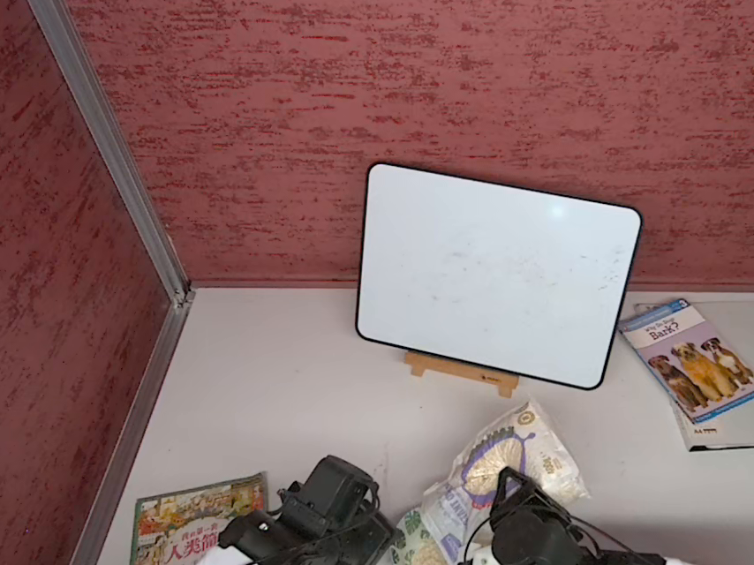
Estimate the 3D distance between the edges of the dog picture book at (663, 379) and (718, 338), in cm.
13.4
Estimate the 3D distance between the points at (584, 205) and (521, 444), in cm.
36.4
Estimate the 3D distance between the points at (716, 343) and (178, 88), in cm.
96.6
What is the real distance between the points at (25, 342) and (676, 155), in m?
0.99
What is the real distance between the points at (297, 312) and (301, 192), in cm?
23.0
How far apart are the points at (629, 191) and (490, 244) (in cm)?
31.4
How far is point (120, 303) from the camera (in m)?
1.07
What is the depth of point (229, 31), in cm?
89.3
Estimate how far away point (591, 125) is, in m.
1.01
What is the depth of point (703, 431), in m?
1.01
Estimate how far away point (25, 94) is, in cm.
84.0
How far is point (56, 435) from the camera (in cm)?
90.4
